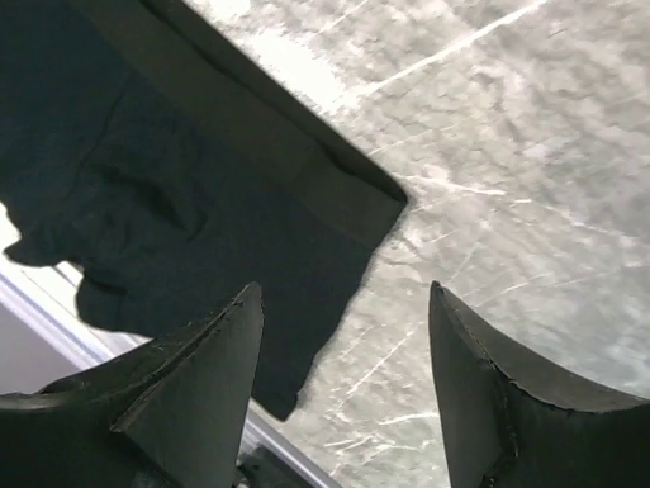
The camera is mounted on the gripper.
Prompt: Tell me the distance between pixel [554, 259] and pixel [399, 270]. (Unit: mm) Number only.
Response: 93

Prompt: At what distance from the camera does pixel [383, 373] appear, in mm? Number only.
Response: 353

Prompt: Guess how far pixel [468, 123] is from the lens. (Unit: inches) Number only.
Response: 10.5

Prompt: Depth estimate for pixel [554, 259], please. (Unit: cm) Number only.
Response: 28.1

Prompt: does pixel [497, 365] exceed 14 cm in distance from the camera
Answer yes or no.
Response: No.

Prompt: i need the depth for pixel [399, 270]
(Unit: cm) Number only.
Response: 31.7

